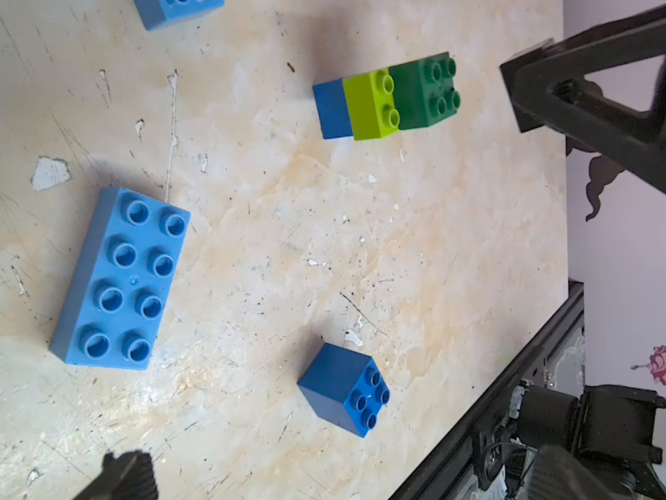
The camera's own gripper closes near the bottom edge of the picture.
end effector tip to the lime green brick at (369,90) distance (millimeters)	171
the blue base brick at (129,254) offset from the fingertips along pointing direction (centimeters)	8.5
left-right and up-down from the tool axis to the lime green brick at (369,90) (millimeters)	16 to the right / 45 up
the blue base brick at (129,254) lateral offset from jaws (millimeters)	80 to the left
